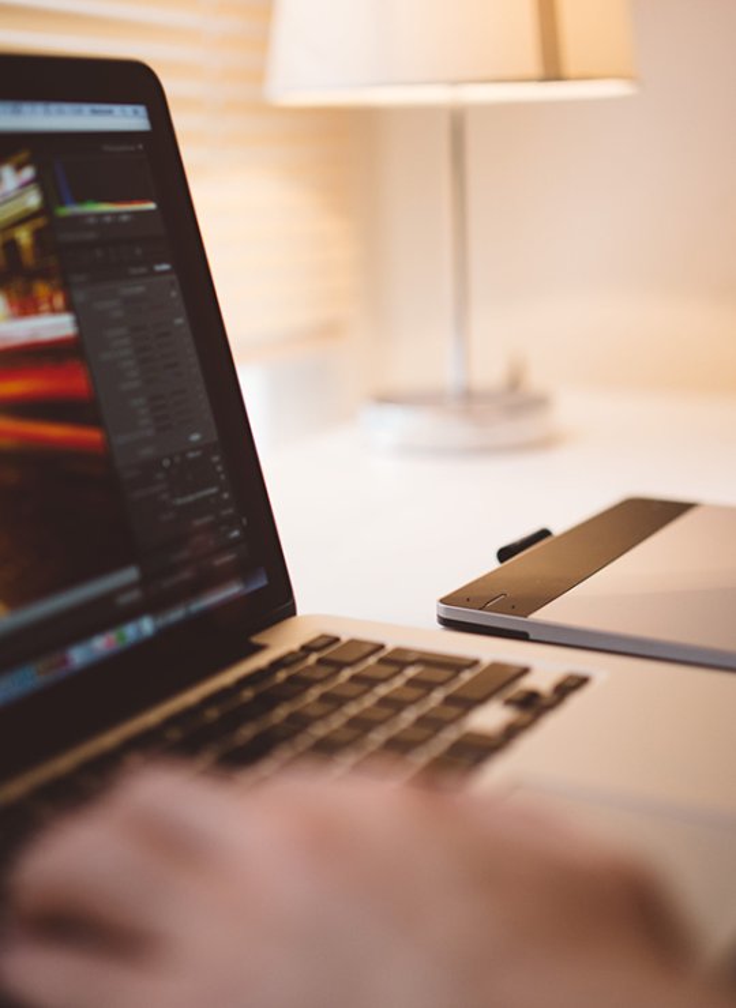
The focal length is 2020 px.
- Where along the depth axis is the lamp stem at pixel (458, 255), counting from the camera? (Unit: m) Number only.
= 1.6
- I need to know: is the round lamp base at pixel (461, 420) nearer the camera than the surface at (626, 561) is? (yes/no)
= No
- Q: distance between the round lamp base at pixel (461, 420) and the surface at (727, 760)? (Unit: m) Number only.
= 0.6
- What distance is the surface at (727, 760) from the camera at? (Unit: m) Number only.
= 1.0
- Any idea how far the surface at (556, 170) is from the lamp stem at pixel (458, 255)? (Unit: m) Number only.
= 0.3
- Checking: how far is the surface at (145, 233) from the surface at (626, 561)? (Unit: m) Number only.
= 0.3
